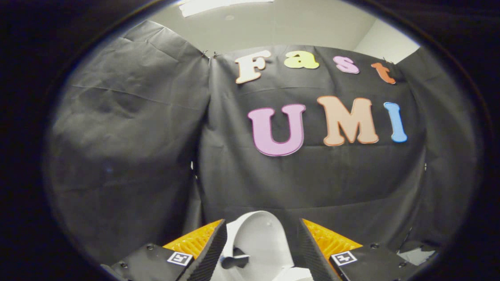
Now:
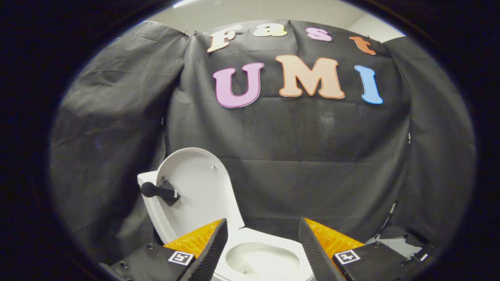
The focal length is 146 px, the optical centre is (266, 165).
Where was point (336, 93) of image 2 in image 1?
[372, 137]
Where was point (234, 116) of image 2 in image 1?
[275, 165]
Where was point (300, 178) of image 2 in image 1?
[340, 220]
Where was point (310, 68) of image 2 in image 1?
[349, 112]
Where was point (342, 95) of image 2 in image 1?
[376, 139]
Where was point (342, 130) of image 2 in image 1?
[375, 172]
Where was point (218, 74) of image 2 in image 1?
[254, 114]
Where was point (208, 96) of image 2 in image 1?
[244, 140]
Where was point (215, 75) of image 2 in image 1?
[250, 114]
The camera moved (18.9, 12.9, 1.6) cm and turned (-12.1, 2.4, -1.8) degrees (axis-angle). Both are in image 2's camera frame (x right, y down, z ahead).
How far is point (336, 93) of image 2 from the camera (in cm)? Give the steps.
Same point in image 1: (372, 137)
Lens distortion: too large to triangulate
Depth ≈ 59.3 cm
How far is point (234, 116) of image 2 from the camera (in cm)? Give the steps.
Same point in image 1: (275, 165)
Lens distortion: too large to triangulate
Depth ≈ 70.8 cm
